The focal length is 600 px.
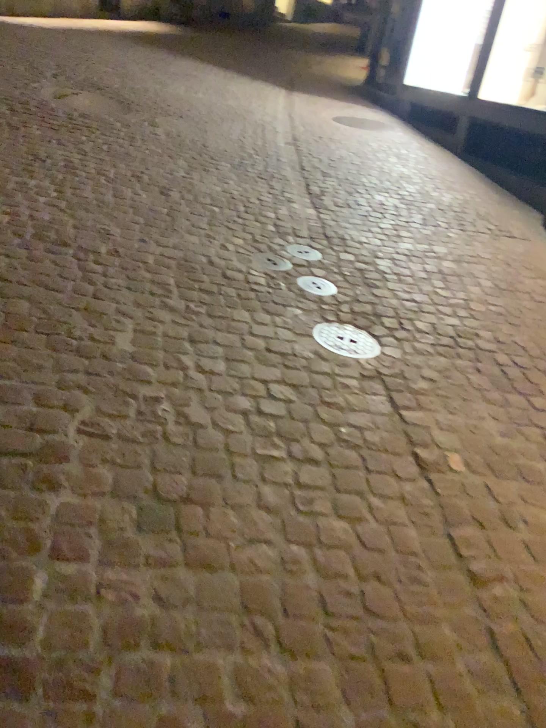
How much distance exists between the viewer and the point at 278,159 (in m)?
4.98

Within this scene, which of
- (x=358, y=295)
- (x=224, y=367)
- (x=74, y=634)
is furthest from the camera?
(x=358, y=295)

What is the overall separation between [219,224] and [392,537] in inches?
87.6

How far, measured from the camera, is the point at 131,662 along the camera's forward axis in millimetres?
1221

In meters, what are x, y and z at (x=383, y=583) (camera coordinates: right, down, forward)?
(0.28, 0.58, 1.53)

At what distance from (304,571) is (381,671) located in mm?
288

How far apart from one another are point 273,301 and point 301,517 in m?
1.31

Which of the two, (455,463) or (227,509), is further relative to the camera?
(455,463)

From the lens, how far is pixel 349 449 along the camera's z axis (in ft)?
6.44

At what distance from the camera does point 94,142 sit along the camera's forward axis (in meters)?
4.12

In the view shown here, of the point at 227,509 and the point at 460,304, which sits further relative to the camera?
the point at 460,304

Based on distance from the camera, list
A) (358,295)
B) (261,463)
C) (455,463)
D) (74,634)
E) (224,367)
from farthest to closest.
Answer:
(358,295), (224,367), (455,463), (261,463), (74,634)

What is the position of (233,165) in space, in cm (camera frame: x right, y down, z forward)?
(-29, -143, 449)

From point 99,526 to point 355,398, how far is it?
3.55ft

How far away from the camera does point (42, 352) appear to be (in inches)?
79.7

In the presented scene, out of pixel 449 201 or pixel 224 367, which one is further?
pixel 449 201

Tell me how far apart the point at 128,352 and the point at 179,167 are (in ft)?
7.64

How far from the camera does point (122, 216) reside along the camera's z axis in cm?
315

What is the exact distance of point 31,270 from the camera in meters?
2.48

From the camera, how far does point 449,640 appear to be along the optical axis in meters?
1.43

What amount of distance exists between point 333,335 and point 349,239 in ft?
4.25

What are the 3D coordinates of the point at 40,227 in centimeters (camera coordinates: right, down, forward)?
(-109, -60, 283)

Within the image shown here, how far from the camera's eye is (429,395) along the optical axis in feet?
7.72
